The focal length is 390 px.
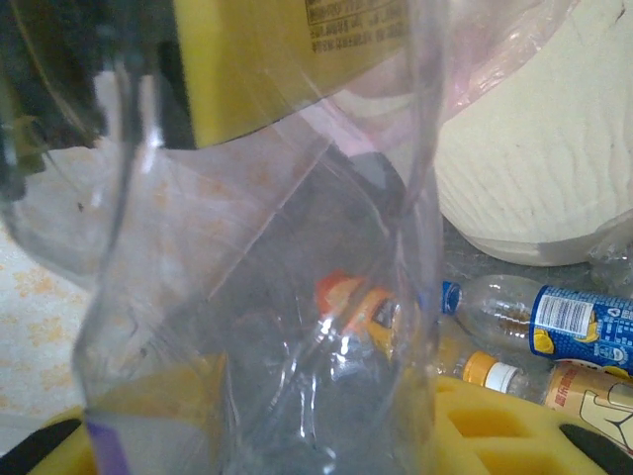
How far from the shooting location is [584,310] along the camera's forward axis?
272mm

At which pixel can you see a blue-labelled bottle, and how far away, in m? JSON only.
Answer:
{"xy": [569, 319], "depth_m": 0.275}

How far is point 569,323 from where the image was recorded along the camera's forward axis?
0.274 meters

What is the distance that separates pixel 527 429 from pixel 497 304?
287mm

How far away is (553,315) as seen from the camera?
28.3 cm

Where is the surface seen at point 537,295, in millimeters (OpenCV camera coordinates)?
(169, 47, 299)

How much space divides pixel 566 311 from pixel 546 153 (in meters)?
0.125

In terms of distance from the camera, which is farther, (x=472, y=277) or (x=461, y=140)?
(x=472, y=277)

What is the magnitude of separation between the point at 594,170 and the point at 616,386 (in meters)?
0.138

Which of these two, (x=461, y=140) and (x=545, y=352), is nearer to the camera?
(x=461, y=140)

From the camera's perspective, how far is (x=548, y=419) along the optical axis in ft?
0.212

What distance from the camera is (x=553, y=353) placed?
28.4 centimetres

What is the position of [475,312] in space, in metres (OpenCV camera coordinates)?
(0.138, 0.069, 0.343)

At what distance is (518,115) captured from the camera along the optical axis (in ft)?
0.661

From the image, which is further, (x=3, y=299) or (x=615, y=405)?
(x=3, y=299)

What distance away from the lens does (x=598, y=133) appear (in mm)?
215

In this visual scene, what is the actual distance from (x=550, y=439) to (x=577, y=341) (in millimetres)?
260

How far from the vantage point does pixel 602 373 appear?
25.8 cm
